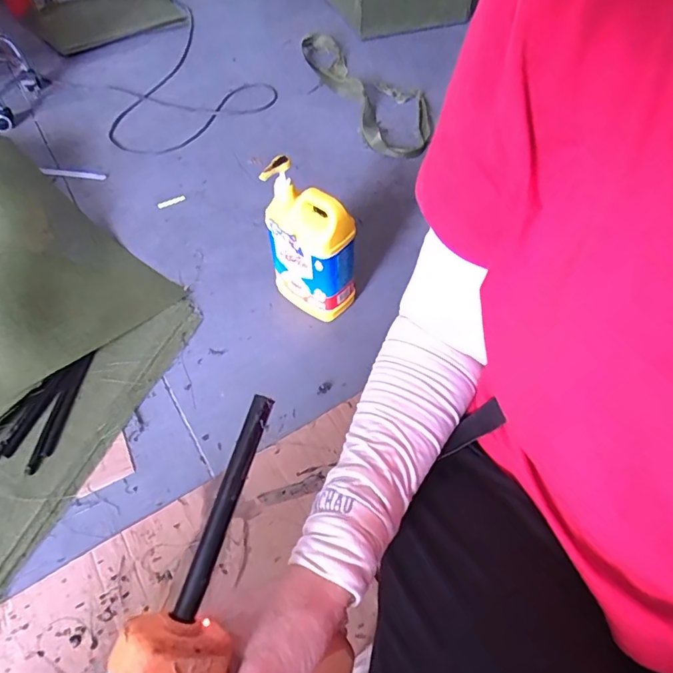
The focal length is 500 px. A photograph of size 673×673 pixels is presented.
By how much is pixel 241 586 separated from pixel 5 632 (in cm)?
30.1

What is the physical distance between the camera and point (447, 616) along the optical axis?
0.293 m

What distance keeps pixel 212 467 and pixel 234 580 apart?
167 mm

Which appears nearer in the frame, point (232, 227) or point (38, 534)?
point (38, 534)

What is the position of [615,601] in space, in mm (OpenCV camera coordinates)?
(160, 152, 288)

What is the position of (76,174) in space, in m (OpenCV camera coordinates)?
(-0.636, -0.396, 1.225)

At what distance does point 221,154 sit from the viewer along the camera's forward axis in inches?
50.08

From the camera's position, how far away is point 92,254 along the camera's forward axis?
1.017 meters

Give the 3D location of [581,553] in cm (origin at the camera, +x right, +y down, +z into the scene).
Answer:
(14.8, 13.1, 30.2)

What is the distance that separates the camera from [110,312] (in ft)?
3.036

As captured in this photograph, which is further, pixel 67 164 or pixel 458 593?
pixel 67 164

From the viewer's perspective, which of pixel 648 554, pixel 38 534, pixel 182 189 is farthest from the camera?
pixel 182 189

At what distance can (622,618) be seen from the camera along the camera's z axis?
11.19 inches

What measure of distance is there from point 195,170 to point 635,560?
121.5cm

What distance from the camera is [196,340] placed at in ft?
3.019

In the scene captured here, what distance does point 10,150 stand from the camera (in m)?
1.175

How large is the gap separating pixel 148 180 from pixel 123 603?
0.938 m

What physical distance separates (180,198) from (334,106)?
50.6 centimetres

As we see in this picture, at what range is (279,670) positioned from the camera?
246mm

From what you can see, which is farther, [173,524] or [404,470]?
[173,524]

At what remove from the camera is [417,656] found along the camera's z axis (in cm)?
28.2

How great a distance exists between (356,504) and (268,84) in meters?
1.487

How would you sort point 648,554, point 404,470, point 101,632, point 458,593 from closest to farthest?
point 648,554
point 458,593
point 404,470
point 101,632
